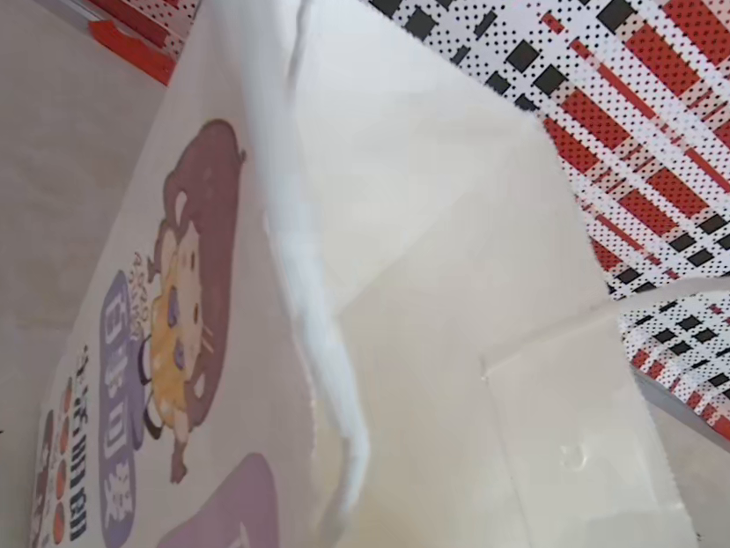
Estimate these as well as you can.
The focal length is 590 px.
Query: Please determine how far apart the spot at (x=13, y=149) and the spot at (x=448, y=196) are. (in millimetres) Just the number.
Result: 317
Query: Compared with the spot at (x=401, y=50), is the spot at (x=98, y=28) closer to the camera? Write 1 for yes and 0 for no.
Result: 0
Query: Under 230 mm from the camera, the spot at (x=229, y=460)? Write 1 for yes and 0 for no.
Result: 1
